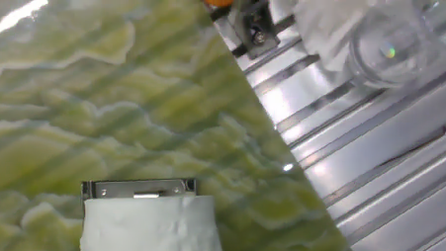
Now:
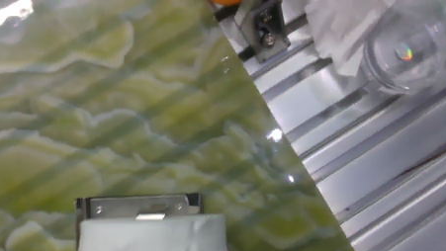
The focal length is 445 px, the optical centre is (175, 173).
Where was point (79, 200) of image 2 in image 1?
[85, 183]
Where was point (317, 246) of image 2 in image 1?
[305, 228]
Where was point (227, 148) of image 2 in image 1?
[221, 138]
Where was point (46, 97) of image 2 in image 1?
[56, 91]
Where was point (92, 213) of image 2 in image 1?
[97, 195]
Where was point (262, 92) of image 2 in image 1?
[254, 86]
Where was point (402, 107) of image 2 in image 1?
[388, 99]
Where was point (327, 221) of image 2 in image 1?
[315, 205]
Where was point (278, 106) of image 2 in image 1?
[269, 98]
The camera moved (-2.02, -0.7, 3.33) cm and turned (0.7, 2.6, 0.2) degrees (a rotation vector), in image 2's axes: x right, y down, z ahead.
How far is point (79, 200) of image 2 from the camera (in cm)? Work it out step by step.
Same point in image 1: (85, 183)
Lens distortion: small
Without the rotation = (85, 183) rotated by (-0.7, -2.6, -0.2) degrees = (64, 189)
Parallax in x = 64 - 79 = -15 px
Pixels from centre = 64 - 175 = -111 px
Depth = (focal length * move right - pixels from centre * move ahead) / parallax = (445 * (-2.02) - (-111) * 3.33) / (-15) = (-898.9 - (-369.63)) / (-15) = -529.27 / (-15) = 35.3 cm
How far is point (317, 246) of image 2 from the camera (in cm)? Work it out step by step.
Same point in image 1: (305, 228)
Lens distortion: small
Without the rotation = (305, 228) rotated by (-0.7, -2.6, -0.2) degrees = (284, 232)
Parallax in x = 284 - 317 = -33 px
Pixels from centre = 284 - 175 = 109 px
Depth = (focal length * move right - pixels from centre * move ahead) / parallax = (445 * (-2.02) - 109 * 3.33) / (-33) = (-898.9 - 362.97) / (-33) = -1261.87 / (-33) = 38.2 cm
